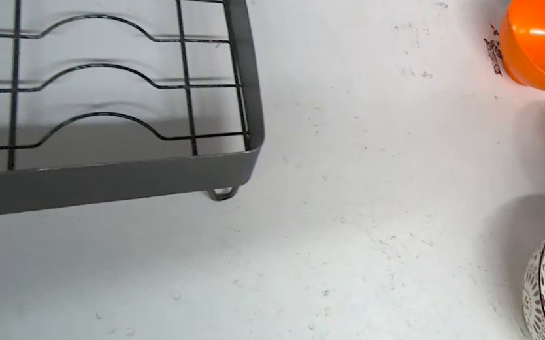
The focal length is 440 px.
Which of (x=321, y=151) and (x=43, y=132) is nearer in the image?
(x=43, y=132)

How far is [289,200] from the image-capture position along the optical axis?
33.5 centimetres

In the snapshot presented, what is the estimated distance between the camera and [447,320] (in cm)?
32.4

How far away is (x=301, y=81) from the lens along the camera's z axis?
1.227 feet

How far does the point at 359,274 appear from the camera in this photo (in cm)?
32.5

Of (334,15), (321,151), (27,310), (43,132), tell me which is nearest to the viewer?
(27,310)

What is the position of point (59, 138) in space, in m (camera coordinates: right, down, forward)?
(-0.121, -0.020, 0.318)

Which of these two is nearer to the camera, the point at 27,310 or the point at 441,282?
the point at 27,310

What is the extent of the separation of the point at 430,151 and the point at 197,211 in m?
0.196

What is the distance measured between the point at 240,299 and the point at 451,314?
156mm

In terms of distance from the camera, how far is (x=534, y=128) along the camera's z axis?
0.415 m

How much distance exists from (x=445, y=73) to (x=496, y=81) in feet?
0.221

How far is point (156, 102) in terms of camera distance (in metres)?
0.339

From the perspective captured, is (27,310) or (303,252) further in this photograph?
(303,252)

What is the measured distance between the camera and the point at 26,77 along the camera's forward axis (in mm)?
325

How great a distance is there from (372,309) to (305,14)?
24.6 cm

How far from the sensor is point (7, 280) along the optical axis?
29.2 centimetres

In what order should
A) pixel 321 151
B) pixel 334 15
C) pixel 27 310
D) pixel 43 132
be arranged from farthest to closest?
1. pixel 334 15
2. pixel 321 151
3. pixel 43 132
4. pixel 27 310

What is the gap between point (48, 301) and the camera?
0.291m

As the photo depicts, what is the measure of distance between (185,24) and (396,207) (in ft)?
0.701

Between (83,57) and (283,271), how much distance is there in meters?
0.189

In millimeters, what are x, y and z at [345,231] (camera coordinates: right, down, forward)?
(56, 43, 335)

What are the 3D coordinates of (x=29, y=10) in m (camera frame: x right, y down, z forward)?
(-0.150, -0.100, 0.339)
